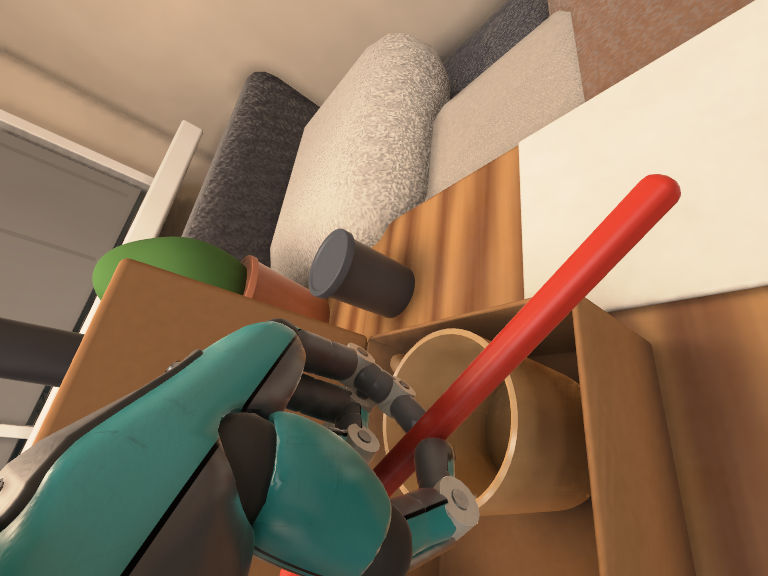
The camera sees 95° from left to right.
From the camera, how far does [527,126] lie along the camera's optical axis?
37.5 centimetres

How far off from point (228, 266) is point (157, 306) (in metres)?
0.28

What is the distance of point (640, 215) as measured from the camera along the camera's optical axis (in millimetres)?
76

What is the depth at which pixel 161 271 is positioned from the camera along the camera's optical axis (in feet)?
0.60

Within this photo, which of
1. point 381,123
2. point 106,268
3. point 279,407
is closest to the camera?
point 279,407

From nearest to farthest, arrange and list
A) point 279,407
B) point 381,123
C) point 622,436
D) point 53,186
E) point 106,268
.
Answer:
point 279,407 < point 622,436 < point 106,268 < point 381,123 < point 53,186

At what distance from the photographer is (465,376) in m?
0.09

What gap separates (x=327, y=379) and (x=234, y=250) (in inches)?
23.08

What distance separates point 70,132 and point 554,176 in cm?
128.6

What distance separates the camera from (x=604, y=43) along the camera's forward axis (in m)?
0.33

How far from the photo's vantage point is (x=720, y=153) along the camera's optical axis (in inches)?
7.75

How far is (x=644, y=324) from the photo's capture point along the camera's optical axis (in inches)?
7.98

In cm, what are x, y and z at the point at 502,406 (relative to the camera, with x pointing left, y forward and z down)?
(-8.3, 24.4, 8.3)

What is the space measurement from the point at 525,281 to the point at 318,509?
25.0cm

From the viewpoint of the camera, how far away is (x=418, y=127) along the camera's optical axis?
52.6cm

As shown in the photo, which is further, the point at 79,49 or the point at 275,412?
the point at 79,49

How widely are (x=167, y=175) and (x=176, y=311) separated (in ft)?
2.53

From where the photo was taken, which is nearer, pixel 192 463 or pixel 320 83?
pixel 192 463

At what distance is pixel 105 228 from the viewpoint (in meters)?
0.90

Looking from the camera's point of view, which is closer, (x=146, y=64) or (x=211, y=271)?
(x=211, y=271)

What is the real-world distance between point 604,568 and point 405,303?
0.923ft

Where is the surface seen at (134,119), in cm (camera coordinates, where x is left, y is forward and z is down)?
(78.3, 109.8, -52.9)

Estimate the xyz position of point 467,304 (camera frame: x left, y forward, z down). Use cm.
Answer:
(-7.5, 31.5, 1.5)
